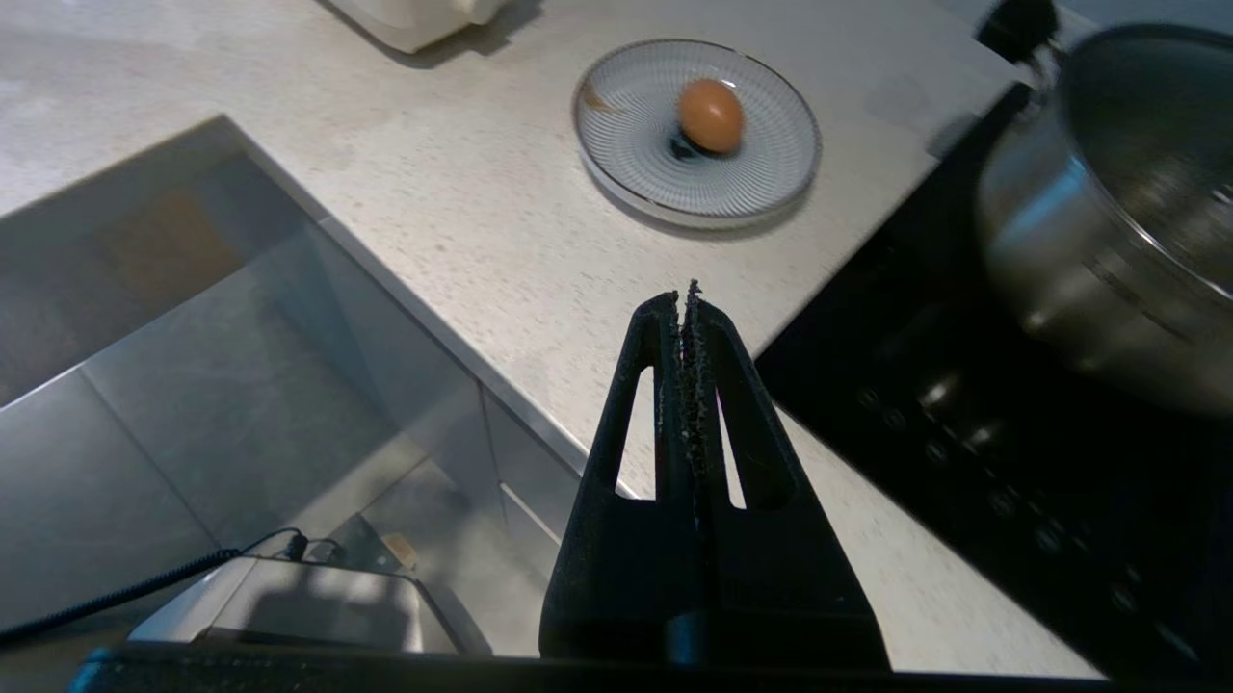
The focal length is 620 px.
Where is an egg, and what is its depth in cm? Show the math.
Location: (708, 112)
Endpoints: (710, 79), (710, 151)
Size in pixels = 151 - 79 = 72 px
Physical size ≈ 5.1 cm
Distance from the camera = focal length · physical size / size in pixels = 620 · 5.1 / 72 = 43.9 cm
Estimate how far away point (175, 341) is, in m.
1.196
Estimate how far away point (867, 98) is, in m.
0.538
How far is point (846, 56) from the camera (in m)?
0.564
